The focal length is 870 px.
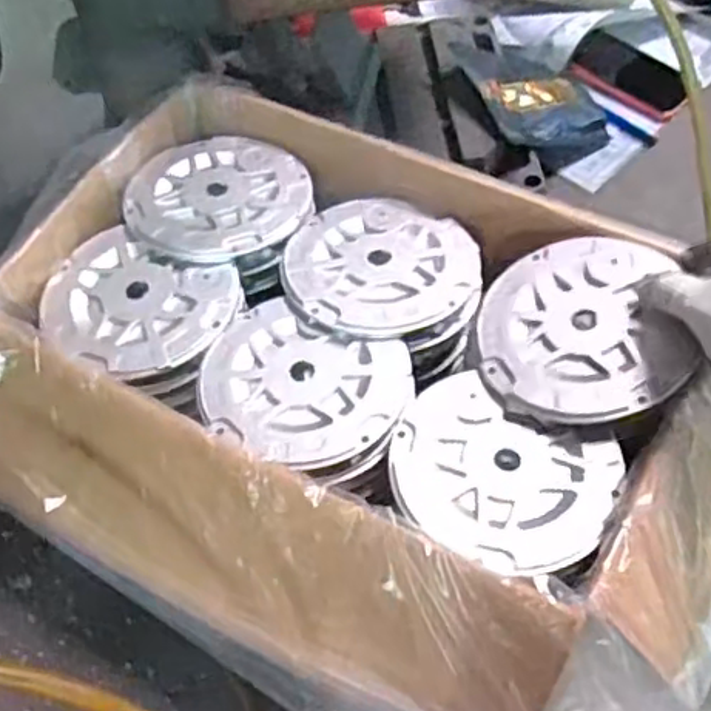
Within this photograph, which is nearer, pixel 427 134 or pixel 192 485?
pixel 192 485

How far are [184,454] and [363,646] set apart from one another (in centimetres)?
15.5

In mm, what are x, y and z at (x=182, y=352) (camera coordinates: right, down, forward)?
(-116, -2, 587)

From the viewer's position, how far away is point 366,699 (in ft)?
1.68

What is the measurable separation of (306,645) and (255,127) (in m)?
0.39

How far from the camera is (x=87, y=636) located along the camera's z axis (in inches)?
26.73

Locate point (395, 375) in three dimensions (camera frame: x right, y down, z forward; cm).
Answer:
(2.6, 1.3, 56.5)

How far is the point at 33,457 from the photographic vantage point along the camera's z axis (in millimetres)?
575

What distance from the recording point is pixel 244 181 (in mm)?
662

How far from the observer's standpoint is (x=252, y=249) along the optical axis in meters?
0.62

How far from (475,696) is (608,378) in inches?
7.87

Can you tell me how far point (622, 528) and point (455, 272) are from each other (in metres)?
0.22

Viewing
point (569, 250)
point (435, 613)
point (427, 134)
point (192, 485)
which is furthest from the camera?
point (427, 134)

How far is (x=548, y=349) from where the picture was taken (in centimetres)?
54.5

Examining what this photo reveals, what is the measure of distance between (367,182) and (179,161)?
5.85 inches

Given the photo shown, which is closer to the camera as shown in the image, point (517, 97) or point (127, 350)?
point (127, 350)

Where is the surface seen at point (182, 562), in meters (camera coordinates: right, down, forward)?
(-0.108, 0.129, 0.541)

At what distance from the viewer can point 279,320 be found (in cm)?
59.9

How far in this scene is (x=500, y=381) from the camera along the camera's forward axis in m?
0.54

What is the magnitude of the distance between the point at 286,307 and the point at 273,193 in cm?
10.0

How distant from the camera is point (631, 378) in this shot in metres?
0.52

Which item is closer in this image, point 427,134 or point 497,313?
point 497,313

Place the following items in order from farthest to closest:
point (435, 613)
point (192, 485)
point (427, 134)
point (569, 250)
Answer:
1. point (427, 134)
2. point (569, 250)
3. point (192, 485)
4. point (435, 613)
